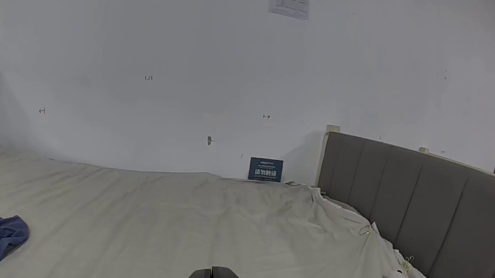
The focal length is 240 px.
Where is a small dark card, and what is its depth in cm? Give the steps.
Location: (262, 170)
Endpoints: (249, 168), (281, 171)
Size in the image = sqrt((281 - 249)**2 + (171 - 168)**2) = 32 px
True size ~ 17.4 cm
Distance from the camera = focal length * true size / size in the image = 240 * 17.4 / 32 = 130.5 cm
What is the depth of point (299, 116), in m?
1.164
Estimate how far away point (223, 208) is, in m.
0.780
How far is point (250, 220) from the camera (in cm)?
70.9
